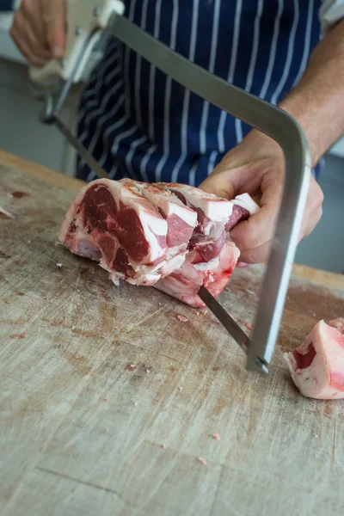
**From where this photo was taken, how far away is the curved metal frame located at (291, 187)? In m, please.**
0.794

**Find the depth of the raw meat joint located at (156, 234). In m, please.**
0.836

